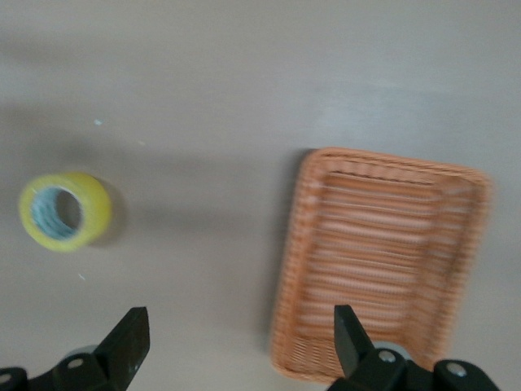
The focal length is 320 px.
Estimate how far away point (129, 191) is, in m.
0.477
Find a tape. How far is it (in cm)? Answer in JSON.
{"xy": [42, 221], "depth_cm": 45.5}
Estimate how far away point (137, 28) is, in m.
0.428
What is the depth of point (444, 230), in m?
0.452
